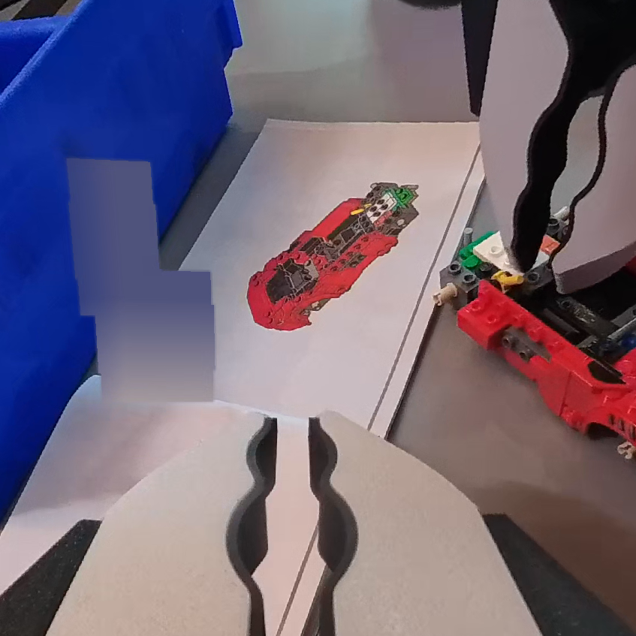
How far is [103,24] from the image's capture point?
0.859 feet

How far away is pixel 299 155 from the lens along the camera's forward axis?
34.3cm

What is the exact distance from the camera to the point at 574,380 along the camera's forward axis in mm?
186

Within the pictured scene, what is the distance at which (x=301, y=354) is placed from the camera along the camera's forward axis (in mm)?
247

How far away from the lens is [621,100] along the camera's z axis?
0.169m
